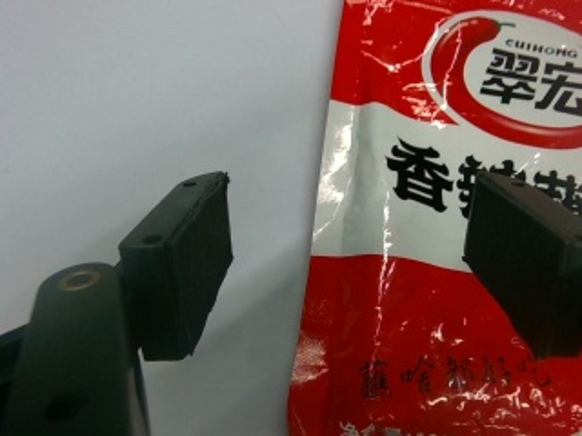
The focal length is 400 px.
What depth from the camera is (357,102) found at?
143mm

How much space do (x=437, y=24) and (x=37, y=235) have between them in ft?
0.537

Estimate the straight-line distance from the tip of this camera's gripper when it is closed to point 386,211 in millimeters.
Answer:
25

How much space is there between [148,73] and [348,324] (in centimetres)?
11.4

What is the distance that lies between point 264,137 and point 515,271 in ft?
0.310

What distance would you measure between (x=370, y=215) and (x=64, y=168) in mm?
103

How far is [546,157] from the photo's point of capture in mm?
139

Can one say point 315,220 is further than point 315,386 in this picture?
Yes

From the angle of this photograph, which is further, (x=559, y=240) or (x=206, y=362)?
(x=206, y=362)

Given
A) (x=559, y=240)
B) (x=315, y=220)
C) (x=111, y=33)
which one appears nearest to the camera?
(x=559, y=240)

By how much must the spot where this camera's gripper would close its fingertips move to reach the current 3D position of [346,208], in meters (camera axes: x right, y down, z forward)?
(0.005, 0.001, 0.025)

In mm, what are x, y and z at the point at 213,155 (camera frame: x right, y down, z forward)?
(-27, -22, 141)

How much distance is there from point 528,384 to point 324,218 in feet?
0.254

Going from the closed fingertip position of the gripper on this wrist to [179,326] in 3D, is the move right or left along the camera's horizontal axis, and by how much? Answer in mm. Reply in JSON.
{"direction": "left", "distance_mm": 35}

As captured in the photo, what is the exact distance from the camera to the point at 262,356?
0.123m

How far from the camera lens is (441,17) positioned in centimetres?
15.5

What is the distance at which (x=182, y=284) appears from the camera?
7.7cm

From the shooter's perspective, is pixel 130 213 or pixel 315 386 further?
pixel 130 213

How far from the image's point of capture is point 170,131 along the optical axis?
143 mm

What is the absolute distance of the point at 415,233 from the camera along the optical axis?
0.122 meters

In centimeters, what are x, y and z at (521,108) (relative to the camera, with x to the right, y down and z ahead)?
(8.8, -4.2, 14.4)

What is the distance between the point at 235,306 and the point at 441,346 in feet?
0.208

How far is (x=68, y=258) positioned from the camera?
12.9cm

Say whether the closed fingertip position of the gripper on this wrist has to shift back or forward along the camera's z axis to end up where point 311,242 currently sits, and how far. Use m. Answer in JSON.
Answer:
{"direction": "forward", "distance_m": 0.023}

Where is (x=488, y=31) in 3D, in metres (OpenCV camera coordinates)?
(0.081, -0.076, 0.154)

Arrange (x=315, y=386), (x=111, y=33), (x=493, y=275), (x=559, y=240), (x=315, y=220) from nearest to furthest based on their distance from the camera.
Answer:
1. (x=559, y=240)
2. (x=493, y=275)
3. (x=315, y=386)
4. (x=315, y=220)
5. (x=111, y=33)

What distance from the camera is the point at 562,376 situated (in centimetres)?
10.6
